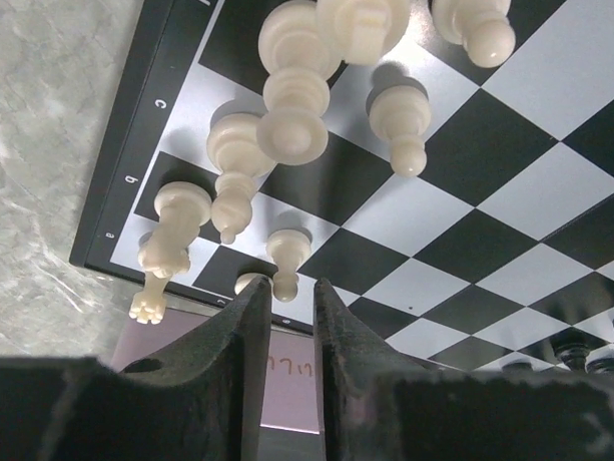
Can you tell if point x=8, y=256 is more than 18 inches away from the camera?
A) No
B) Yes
A) No
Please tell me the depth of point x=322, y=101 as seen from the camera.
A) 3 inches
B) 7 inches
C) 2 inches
A) 3 inches
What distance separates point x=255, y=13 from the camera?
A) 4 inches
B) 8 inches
A) 4 inches
